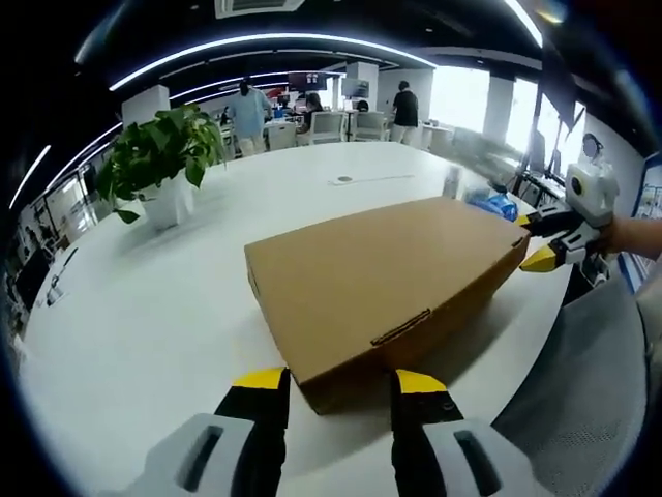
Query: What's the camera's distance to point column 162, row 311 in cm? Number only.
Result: 23.9
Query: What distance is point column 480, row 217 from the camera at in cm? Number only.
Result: 20.8
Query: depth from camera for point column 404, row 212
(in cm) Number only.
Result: 22.0
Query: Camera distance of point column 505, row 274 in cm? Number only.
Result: 17.4
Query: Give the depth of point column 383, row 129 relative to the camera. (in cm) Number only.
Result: 273.1
